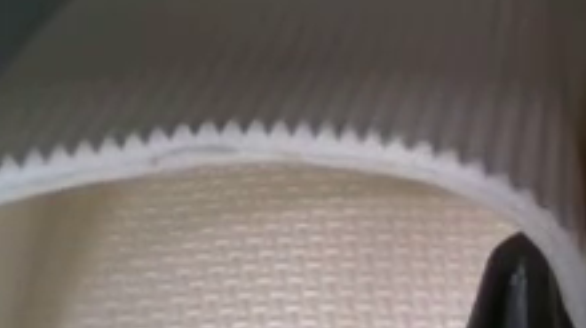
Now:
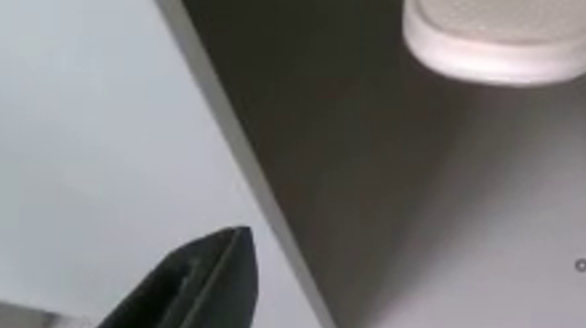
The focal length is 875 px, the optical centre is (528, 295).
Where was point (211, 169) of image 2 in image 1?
out of view
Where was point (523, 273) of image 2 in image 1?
out of view
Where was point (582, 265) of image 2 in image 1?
out of view
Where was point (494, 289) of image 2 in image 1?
out of view
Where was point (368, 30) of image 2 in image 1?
out of view
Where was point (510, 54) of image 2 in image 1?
out of view
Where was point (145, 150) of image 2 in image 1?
out of view
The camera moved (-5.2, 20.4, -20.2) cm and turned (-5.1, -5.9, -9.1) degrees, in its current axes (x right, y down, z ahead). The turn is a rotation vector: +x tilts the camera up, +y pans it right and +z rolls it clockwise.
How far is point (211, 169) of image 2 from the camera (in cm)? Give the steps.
Match in image 1: out of view, so can't triangulate
Estimated depth ≈ 33.1 cm
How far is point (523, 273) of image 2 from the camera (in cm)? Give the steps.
Match in image 1: out of view, so can't triangulate
Estimated depth ≈ 51.1 cm
